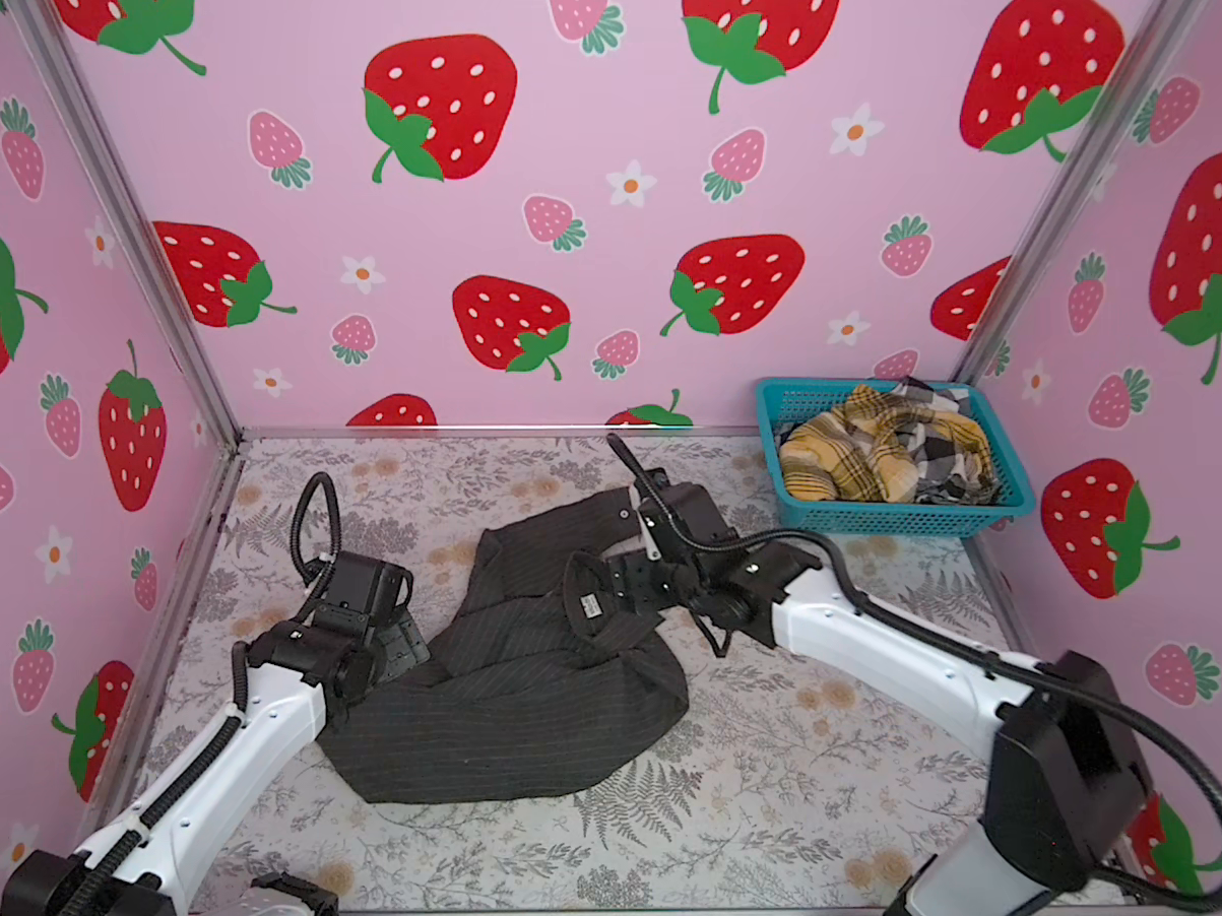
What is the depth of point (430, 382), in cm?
120.4
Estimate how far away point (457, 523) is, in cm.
111.9
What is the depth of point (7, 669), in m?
0.766
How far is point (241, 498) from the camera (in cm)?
115.0
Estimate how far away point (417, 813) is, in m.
0.849
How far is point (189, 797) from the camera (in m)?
0.464
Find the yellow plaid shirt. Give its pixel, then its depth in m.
(815, 454), 1.052 m
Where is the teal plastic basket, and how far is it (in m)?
(780, 400), 1.176 m
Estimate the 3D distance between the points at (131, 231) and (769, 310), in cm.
88.1
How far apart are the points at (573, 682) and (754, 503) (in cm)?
43.6
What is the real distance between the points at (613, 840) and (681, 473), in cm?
57.0
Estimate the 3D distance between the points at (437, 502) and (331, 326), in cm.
30.8
